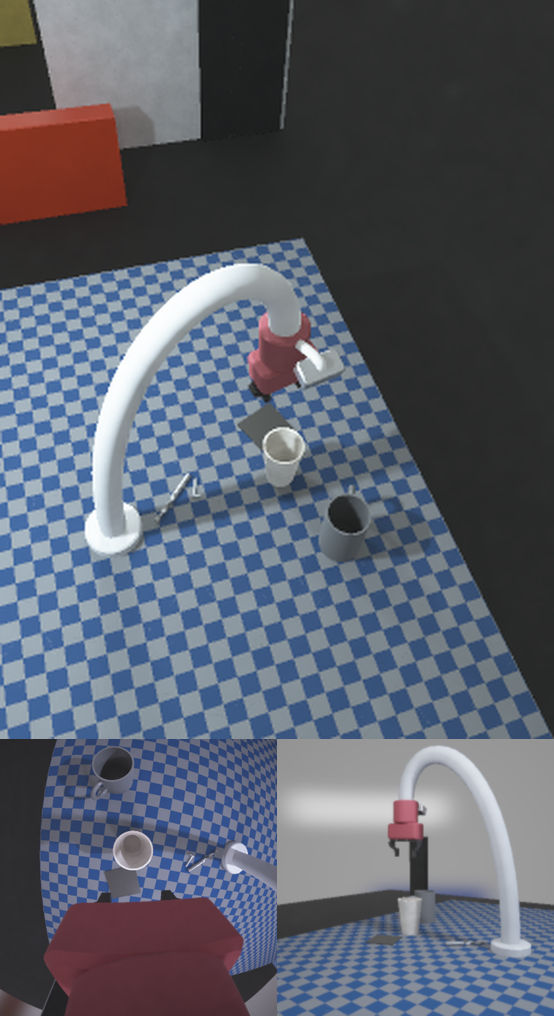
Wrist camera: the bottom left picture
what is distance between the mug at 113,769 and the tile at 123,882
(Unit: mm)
281mm
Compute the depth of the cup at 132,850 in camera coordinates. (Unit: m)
0.347m
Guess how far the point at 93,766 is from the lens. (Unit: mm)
190mm
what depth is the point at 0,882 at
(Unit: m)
0.969m
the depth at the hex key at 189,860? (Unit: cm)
36.1cm
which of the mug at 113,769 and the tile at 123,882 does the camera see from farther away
the tile
